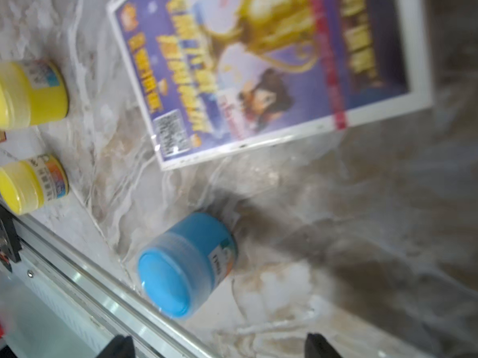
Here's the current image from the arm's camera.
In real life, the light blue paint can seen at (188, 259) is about 4 centimetres long.
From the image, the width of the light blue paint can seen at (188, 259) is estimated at 3 centimetres.
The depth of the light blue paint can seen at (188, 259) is 11 centimetres.
